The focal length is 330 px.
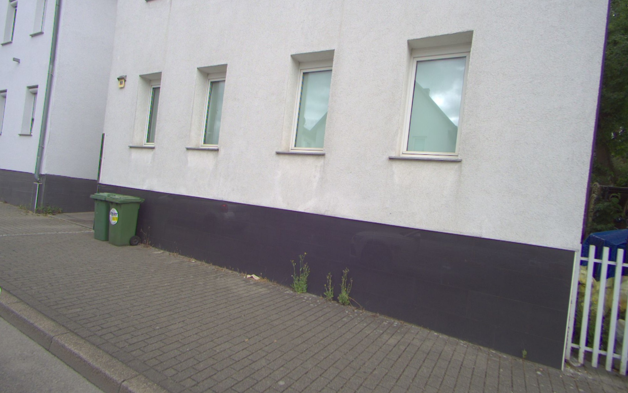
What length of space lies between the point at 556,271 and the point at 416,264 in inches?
54.6

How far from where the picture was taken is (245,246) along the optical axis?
5398 millimetres

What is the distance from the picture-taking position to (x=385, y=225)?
4.26 m

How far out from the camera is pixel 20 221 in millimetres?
7940

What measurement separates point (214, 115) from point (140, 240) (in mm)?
2857

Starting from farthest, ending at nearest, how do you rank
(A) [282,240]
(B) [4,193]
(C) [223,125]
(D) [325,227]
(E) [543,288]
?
(B) [4,193]
(C) [223,125]
(A) [282,240]
(D) [325,227]
(E) [543,288]

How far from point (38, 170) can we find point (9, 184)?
217 centimetres

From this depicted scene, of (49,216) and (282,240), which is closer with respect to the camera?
(282,240)

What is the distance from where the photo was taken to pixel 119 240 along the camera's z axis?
20.6 ft

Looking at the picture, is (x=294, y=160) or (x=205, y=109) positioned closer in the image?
(x=294, y=160)

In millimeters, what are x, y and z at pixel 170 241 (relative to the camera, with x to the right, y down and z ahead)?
(-2733, 832, 6303)

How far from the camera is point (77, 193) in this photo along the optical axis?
9.94m

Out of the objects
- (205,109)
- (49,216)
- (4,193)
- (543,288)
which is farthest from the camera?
(4,193)

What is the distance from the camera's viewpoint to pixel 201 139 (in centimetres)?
649

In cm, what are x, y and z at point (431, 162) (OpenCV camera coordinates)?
(144, -39, 409)

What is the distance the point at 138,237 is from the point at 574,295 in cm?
706

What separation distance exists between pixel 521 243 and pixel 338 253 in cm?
215

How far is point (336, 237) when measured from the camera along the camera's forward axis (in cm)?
461

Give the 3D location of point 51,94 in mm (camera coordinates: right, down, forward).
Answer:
(-7337, -2750, 9310)

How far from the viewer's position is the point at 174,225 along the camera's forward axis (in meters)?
6.27

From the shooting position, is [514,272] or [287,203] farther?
[287,203]

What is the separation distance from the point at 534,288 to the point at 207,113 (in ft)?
19.1

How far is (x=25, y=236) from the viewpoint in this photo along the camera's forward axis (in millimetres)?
6284
